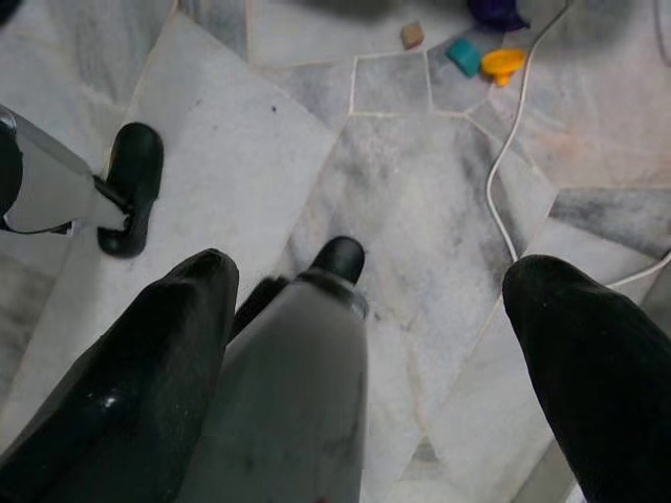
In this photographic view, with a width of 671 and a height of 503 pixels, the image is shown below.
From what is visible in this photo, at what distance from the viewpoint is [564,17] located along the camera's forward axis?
1.915 feet

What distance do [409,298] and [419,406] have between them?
0.552 ft

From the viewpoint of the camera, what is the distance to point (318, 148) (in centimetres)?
61.2

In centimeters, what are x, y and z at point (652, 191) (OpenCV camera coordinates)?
(46.4, -8.5, 61.4)

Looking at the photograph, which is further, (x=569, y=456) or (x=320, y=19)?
(x=320, y=19)

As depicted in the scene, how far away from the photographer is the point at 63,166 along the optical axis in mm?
383

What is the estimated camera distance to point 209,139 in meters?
0.61

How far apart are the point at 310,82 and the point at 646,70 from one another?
0.47 metres

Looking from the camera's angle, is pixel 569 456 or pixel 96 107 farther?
pixel 96 107

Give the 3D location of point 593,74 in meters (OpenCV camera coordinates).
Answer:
(0.367, -0.246, 0.594)

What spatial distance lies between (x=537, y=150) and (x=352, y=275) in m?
0.32

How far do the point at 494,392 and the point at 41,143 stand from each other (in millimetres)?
646

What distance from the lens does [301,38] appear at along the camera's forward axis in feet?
1.95

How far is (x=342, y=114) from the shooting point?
0.61 m

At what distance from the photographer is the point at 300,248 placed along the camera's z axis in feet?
2.06

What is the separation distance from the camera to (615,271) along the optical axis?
0.63 m

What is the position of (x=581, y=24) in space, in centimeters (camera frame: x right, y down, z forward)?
(34.4, -31.2, 58.5)

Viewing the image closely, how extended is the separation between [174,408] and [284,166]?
1.868ft

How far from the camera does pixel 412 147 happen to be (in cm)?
61.2
